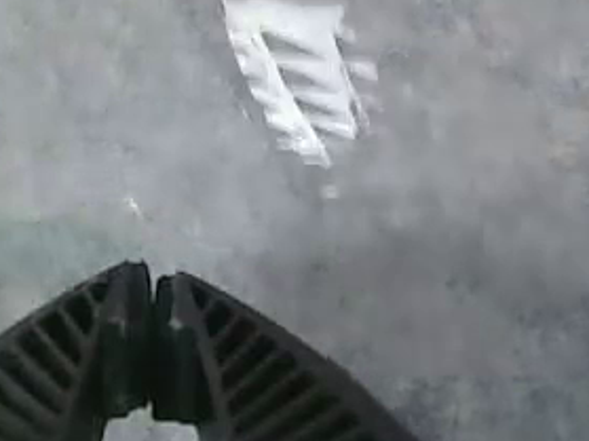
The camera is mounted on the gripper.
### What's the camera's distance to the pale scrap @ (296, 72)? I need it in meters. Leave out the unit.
0.17

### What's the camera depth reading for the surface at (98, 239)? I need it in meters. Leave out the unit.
0.17

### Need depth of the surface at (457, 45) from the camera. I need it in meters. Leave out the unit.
0.16

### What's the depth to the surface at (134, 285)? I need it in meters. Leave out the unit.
0.13

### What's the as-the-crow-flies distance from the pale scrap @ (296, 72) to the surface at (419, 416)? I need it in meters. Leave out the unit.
0.06

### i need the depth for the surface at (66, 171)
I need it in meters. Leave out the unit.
0.17

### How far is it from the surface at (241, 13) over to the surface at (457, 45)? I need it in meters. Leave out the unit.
0.04

